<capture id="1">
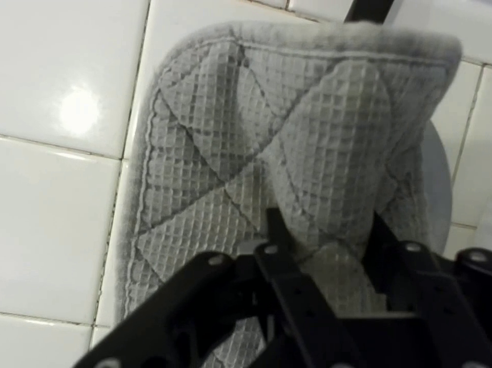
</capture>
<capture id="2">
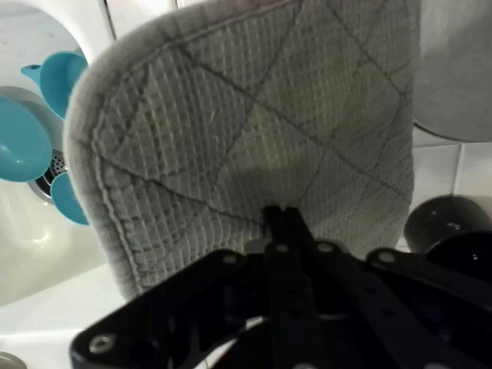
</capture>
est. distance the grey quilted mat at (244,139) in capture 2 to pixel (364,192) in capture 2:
7.8 centimetres
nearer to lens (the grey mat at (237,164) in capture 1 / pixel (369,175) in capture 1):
Pixel (369,175) in capture 1
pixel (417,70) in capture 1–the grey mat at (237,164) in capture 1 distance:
7.5 centimetres
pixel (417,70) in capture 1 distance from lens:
11.2 centimetres
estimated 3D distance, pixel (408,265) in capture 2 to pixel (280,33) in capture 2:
9.1 centimetres
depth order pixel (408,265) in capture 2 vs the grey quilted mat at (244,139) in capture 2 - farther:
The grey quilted mat at (244,139) in capture 2
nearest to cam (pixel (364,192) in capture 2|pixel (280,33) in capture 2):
Pixel (280,33) in capture 2
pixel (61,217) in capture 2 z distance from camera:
65.0 centimetres
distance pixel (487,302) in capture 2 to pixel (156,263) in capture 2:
11.2 centimetres
